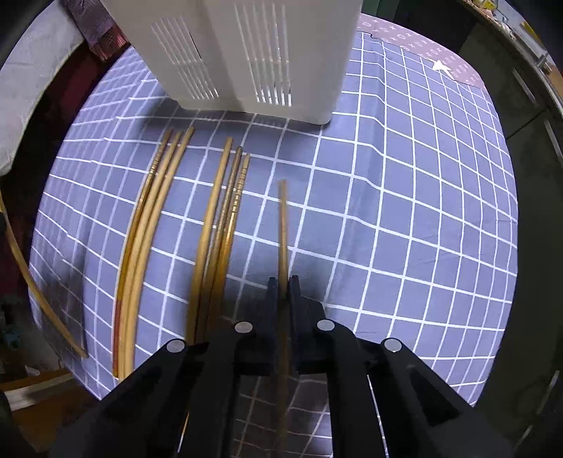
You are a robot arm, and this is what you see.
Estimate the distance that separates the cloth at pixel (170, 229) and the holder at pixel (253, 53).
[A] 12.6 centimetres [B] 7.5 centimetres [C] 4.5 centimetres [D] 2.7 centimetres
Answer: [A] 12.6 centimetres
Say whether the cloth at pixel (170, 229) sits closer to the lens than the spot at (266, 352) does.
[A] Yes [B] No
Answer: [B] No
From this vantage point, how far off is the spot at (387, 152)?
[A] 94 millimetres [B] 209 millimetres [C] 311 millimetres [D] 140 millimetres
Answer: [D] 140 millimetres
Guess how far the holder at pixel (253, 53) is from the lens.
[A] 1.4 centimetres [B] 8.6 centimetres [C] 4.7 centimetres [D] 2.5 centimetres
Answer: [B] 8.6 centimetres
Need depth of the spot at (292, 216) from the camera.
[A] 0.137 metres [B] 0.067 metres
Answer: [A] 0.137 metres
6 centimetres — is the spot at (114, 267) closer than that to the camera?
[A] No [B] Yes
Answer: [A] No
